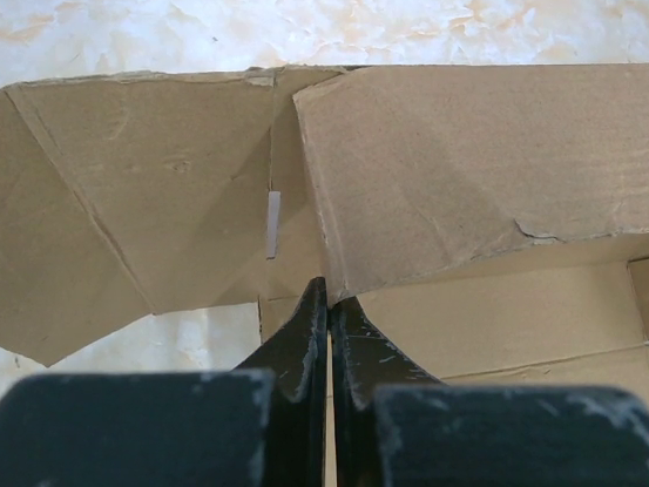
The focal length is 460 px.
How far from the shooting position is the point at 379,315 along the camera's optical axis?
0.926 feet

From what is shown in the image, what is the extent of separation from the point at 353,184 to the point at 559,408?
9.7 centimetres

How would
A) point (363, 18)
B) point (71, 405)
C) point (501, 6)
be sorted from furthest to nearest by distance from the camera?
point (501, 6), point (363, 18), point (71, 405)

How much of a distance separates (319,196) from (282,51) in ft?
0.740

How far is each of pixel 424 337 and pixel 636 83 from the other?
0.594 feet

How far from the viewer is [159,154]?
5.65 inches

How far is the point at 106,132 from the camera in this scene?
131mm

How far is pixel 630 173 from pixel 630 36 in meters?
0.327

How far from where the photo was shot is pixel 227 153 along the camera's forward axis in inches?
5.93

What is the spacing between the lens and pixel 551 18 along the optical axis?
36.0 cm

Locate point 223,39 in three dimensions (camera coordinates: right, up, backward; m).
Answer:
(-0.068, 0.139, -0.308)

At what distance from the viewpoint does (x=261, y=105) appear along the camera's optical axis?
0.136 meters

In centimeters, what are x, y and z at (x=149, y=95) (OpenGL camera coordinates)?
(-4.8, 4.0, -12.4)

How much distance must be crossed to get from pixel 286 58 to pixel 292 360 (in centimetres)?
27.3

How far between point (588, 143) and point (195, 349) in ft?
0.723

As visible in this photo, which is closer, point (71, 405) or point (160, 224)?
point (71, 405)

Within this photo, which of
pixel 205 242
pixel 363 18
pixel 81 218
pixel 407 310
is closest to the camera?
pixel 81 218

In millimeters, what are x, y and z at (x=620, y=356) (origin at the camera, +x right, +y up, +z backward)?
(199, -76, -303)

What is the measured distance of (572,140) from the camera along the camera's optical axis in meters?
0.135

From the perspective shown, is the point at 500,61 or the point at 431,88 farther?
the point at 500,61

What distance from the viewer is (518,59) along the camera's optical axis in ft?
1.133

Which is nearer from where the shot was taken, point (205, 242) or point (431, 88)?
point (431, 88)

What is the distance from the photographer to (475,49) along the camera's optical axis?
34.1 centimetres
